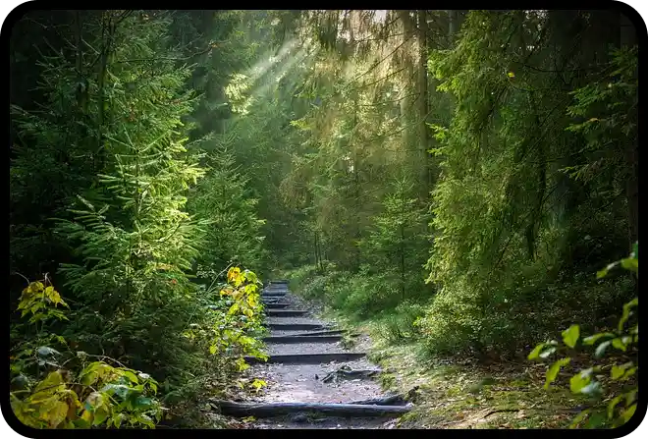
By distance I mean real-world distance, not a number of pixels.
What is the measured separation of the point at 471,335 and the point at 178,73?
4866 mm

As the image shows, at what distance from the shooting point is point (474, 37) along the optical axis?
4.62 meters

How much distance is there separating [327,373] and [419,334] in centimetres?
158

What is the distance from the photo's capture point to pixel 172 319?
4.32 m

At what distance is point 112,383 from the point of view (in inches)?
115

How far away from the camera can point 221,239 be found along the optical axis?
752 cm

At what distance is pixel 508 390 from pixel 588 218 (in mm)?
2556

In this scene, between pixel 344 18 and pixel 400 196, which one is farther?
pixel 400 196

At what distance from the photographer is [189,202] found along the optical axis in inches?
270

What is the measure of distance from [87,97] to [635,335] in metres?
4.87

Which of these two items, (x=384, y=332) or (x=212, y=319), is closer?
(x=212, y=319)

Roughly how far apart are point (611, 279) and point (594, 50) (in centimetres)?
275

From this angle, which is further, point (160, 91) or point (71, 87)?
point (160, 91)

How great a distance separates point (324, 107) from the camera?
8.53 m

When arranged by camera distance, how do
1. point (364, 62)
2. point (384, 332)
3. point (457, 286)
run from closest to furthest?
1. point (457, 286)
2. point (364, 62)
3. point (384, 332)

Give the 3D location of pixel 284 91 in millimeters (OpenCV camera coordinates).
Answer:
(-983, -3154, 11219)

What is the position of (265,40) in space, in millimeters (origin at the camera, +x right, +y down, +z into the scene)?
(-1048, -3204, 8141)

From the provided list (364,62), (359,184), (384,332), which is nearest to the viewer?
(364,62)

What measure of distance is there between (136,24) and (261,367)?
4.91m

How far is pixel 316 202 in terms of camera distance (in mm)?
12734

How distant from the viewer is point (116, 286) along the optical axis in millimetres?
4230

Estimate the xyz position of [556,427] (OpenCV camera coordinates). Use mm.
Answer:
(1578, 1415, 3086)

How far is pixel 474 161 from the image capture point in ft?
16.8
